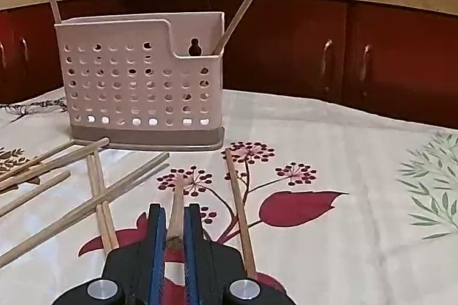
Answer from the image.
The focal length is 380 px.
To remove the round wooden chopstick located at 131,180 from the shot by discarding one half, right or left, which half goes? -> left
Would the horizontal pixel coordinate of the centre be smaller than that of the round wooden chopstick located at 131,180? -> no
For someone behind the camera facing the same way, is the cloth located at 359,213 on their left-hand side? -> no
